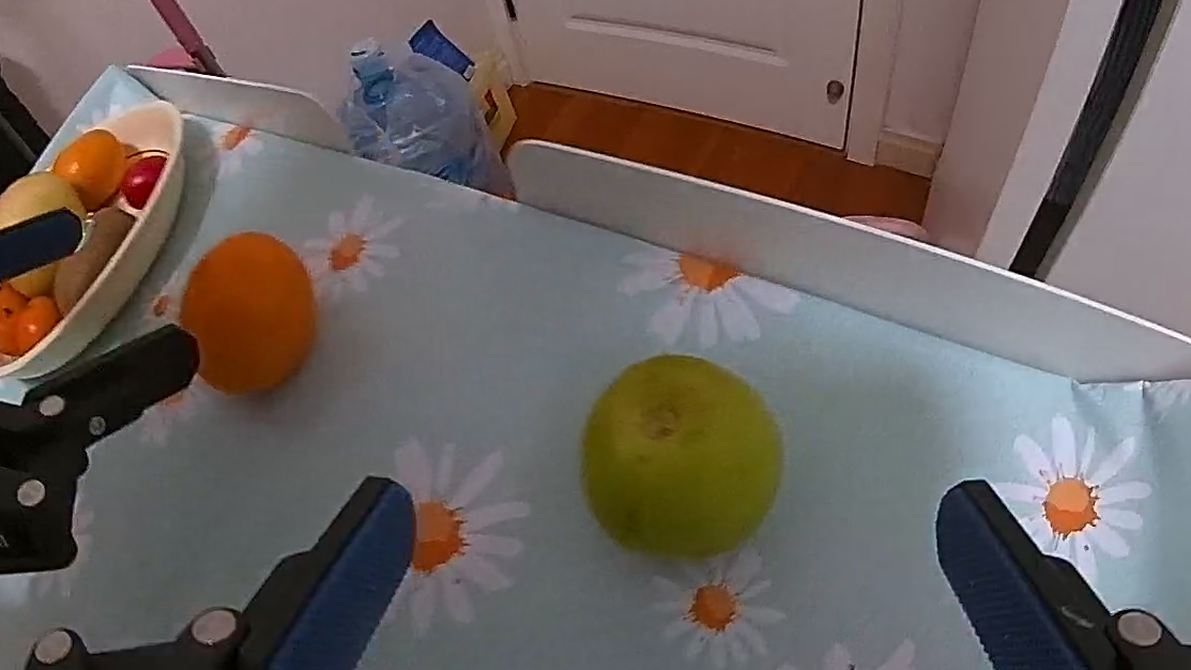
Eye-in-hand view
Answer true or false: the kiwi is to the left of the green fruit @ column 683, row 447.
True
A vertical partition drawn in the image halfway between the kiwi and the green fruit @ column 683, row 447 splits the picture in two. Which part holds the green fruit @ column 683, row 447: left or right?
Right
